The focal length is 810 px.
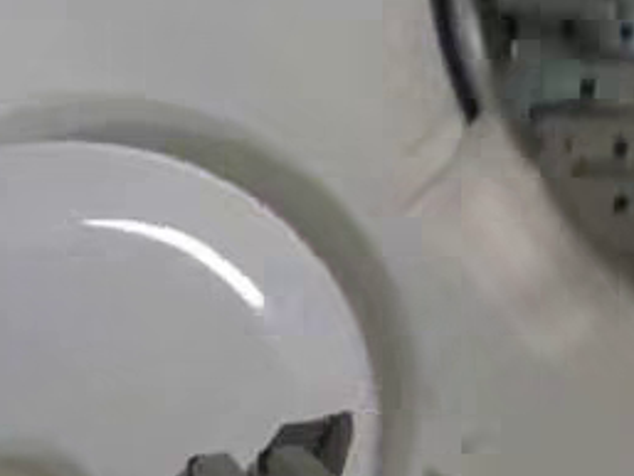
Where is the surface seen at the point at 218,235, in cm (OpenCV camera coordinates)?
(-5.2, -0.1, 46.2)

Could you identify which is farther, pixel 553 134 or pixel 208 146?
pixel 208 146

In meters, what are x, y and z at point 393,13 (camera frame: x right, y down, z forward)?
(0.043, -0.124, 0.447)

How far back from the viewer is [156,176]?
1.479ft

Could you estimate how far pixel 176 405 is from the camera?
1.589 ft

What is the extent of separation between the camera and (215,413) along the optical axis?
0.48m

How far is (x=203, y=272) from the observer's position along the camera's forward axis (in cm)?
47.0

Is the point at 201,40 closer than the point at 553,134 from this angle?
No

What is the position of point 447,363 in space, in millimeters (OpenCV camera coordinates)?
(79, 75, 479)

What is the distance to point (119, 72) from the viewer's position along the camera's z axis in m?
0.46

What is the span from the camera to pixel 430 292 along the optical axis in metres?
0.47

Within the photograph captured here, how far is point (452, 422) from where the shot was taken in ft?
1.59

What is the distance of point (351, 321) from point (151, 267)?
114 millimetres

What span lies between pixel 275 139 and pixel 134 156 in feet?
0.24

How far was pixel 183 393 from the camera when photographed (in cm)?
48.3

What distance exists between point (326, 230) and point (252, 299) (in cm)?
5.7

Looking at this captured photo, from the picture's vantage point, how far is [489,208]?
0.46 meters

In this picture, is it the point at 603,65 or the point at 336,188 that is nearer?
the point at 603,65

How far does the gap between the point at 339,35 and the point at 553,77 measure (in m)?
0.16

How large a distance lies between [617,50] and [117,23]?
268mm

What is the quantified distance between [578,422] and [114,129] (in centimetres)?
32.1
